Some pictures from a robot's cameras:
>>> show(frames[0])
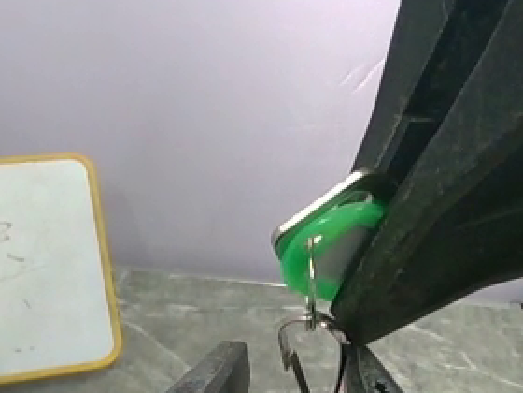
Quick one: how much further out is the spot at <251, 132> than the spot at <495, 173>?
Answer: 62.8 centimeters
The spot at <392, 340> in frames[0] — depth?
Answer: 63.1 centimeters
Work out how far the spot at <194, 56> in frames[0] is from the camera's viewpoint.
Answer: 72.8 centimeters
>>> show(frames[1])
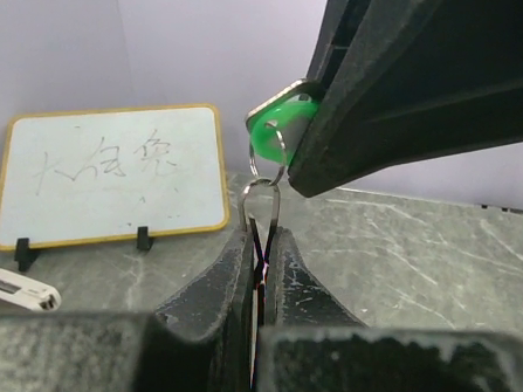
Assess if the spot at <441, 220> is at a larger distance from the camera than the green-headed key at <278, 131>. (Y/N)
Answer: Y
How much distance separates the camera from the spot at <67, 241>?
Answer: 59.6 centimeters
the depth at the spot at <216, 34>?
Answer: 75.2 centimeters
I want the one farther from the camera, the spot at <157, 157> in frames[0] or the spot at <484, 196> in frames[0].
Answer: The spot at <157, 157> in frames[0]
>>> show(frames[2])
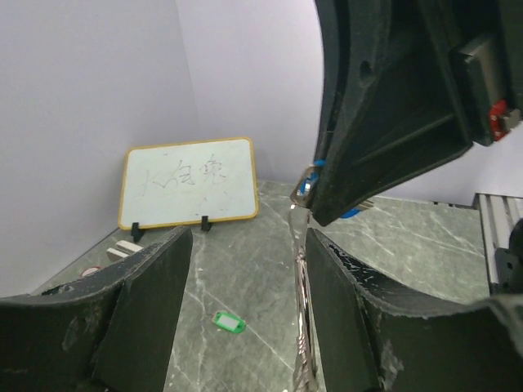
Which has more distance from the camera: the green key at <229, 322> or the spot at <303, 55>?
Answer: The spot at <303, 55>
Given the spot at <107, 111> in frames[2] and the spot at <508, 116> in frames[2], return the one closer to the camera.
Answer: The spot at <508, 116> in frames[2]
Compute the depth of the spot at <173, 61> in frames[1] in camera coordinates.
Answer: 80.6 centimeters
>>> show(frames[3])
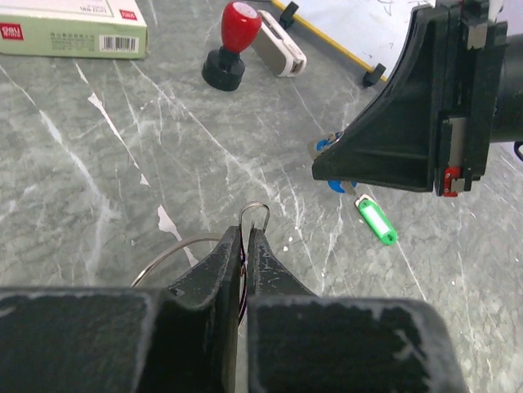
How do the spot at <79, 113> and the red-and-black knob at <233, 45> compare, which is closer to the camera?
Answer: The spot at <79, 113>
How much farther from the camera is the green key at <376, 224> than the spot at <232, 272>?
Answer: 20.8 centimeters
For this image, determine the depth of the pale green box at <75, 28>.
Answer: 24.9 centimeters
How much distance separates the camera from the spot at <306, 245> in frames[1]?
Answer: 60.8 centimeters
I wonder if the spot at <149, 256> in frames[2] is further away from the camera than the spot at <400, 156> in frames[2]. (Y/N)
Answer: N
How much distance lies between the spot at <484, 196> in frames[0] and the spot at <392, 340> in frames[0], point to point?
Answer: 53.6 centimeters
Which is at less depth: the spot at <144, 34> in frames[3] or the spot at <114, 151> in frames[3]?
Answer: The spot at <114, 151> in frames[3]
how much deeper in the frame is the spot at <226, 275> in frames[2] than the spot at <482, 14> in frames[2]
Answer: 45.3 centimeters
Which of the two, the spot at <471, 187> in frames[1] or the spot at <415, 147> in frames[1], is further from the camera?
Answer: The spot at <471, 187> in frames[1]
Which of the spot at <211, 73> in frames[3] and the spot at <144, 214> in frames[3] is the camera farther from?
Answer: The spot at <211, 73> in frames[3]
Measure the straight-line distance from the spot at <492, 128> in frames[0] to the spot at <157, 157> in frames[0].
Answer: 69.3 centimeters
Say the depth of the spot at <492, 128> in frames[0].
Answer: 9.9 centimeters
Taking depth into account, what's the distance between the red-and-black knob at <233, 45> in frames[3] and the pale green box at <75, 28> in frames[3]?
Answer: 13.0 centimeters
